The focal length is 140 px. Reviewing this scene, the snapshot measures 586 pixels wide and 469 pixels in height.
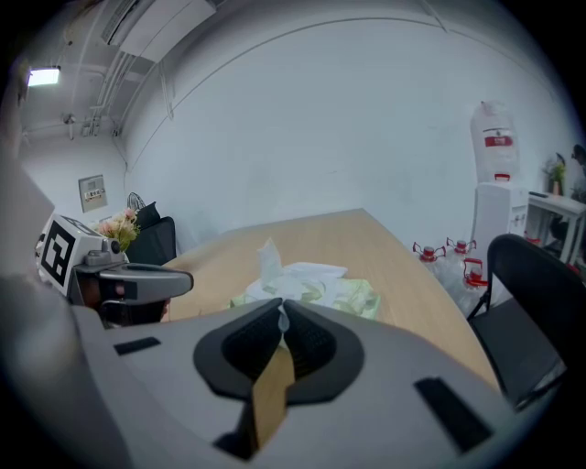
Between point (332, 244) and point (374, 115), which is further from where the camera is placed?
point (374, 115)

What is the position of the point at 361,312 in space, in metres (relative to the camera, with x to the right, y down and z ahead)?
(0.079, 0.086, 0.127)

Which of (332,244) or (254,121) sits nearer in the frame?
(332,244)

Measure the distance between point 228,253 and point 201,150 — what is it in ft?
3.182

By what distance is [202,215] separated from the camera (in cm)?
114.4

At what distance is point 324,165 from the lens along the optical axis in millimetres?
722

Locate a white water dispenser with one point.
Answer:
[494, 156]

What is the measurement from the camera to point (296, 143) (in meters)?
0.724

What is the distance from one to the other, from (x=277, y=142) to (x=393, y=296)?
897 millimetres

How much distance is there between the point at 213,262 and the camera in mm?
473

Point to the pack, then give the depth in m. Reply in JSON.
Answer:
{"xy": [344, 296], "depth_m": 0.135}

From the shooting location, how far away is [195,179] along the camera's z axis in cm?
103.9

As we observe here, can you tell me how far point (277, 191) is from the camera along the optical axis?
0.859 metres

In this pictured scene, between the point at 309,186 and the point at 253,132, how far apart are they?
516 mm

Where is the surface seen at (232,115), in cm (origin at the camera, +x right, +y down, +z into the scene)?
(-39.5, -82.5, 76.4)

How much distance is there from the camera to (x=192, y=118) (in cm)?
85.1

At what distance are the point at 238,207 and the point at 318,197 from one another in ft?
1.911

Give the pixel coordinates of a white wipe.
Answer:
(267, 259)

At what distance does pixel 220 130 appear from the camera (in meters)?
0.825

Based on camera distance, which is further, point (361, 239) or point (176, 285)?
point (361, 239)
